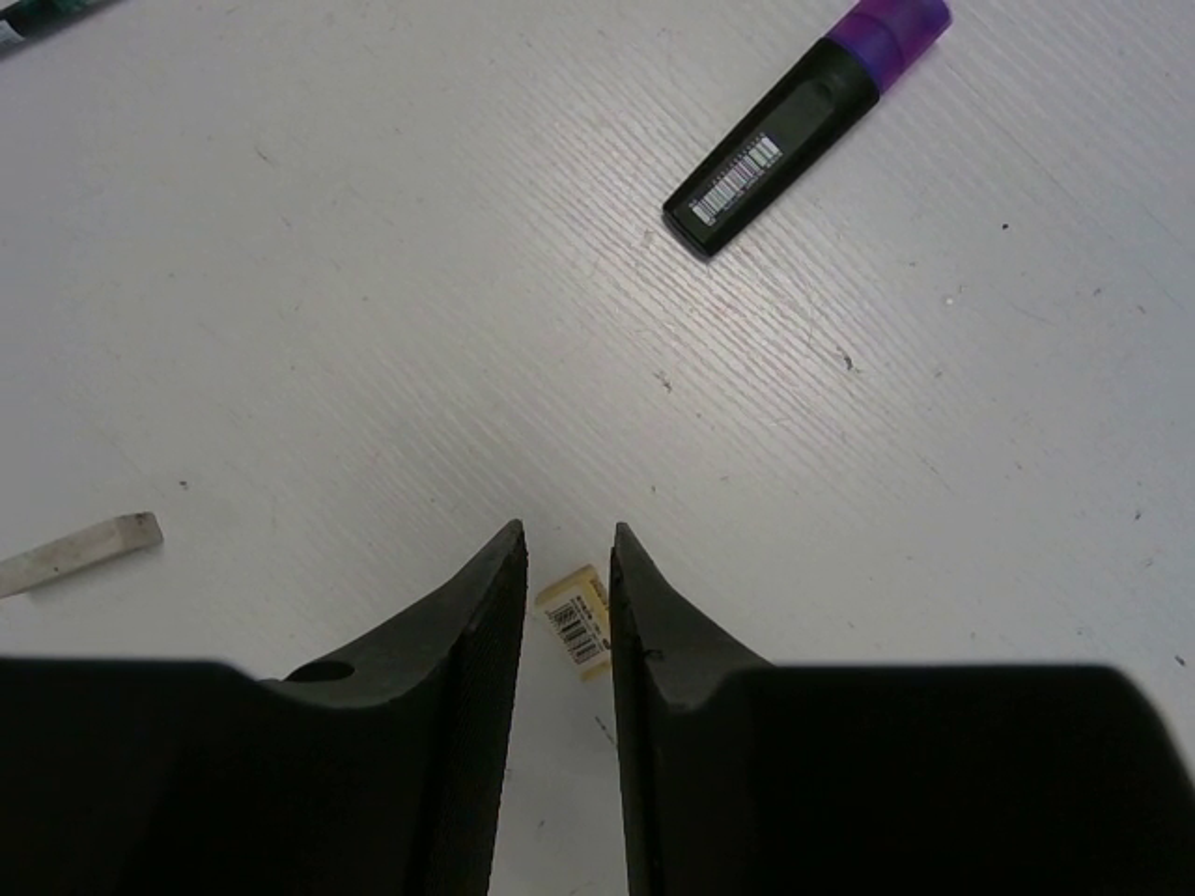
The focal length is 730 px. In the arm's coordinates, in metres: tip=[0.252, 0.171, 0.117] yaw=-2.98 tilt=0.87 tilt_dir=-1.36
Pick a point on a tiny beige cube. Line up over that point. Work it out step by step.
Tiny beige cube: at (579, 624)
Spot straight below the gripper: (600, 501)
Gap right in the picture ≈ -0.007 m
Gap up in the picture ≈ -0.040 m
Picture right, in the arm's axes = (cos(yaw), sin(yaw)) = (cos(-2.98), sin(-2.98)) = (-0.987, -0.161)
Picture up, in the arm's axes = (-sin(yaw), cos(yaw)) = (0.161, -0.987)
Move = gap right · picture right + gap up · picture up = -0.007 · (-0.987, -0.161) + (-0.040) · (0.161, -0.987) = (0.000, 0.041) m
Goal = tip + move = (0.252, 0.171) + (0.000, 0.041) = (0.252, 0.212) m
Distance to move = √(0.000² + 0.041²) = 0.041 m
Lined up to begin with (within 0.02 m)? 0.041 ≥ 0.02, so no
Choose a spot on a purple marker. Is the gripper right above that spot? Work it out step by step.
Purple marker: at (805, 126)
Spot straight below the gripper: (600, 501)
Gap right in the picture ≈ 0.065 m
Gap up in the picture ≈ 0.120 m
Picture right, in the arm's axes = (cos(yaw), sin(yaw)) = (cos(-2.98), sin(-2.98)) = (-0.987, -0.161)
Picture up, in the arm's axes = (-sin(yaw), cos(yaw)) = (0.161, -0.987)
Move = gap right · picture right + gap up · picture up = 0.065 · (-0.987, -0.161) + 0.120 · (0.161, -0.987) = (-0.045, -0.129) m
Goal = tip + move = (0.252, 0.171) + (-0.045, -0.129) = (0.207, 0.042) m
Distance to move = √((-0.045)² + (-0.129)²) = 0.137 m
Lined up (within 0.02 m)? 0.137 ≥ 0.02, so no
